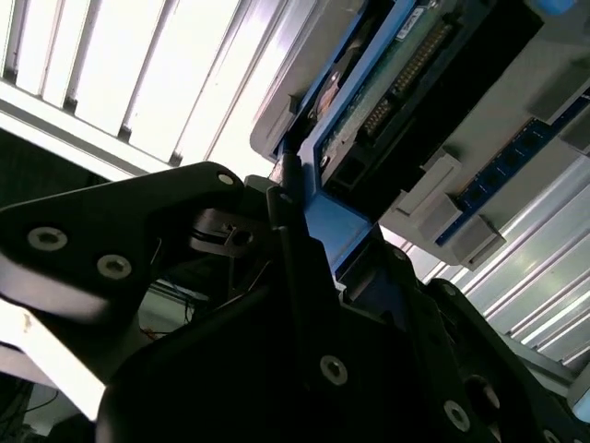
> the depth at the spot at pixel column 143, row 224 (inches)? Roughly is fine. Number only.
3
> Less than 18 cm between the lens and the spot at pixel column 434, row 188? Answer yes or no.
No.
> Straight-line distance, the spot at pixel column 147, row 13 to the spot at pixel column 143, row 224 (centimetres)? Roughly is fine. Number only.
20
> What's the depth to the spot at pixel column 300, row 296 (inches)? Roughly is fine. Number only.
3
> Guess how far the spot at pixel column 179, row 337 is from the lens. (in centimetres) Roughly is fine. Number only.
6
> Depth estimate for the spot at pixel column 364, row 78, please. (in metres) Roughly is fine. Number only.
0.13
